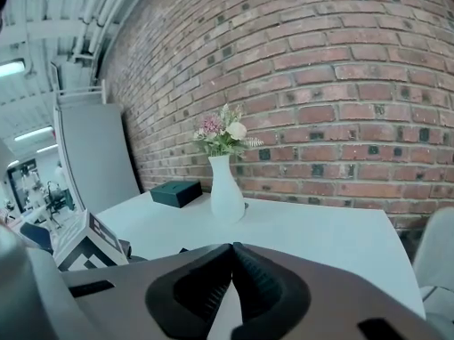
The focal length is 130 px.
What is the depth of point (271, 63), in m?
0.36
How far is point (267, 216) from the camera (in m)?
0.42
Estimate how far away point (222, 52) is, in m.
0.43
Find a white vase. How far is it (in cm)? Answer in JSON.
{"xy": [226, 199], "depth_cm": 38.8}
